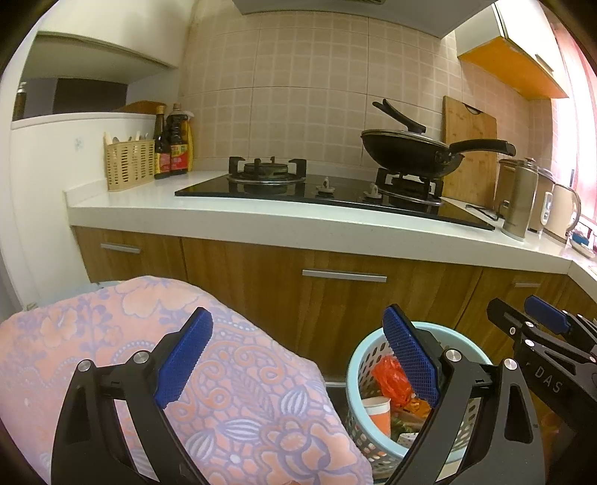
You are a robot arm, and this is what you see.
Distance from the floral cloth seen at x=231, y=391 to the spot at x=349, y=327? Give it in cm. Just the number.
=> 30
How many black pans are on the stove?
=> One
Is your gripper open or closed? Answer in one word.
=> Open
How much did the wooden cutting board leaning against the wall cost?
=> Can't tell from the photo
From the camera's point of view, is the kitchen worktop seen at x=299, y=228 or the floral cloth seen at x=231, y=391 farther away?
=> kitchen worktop
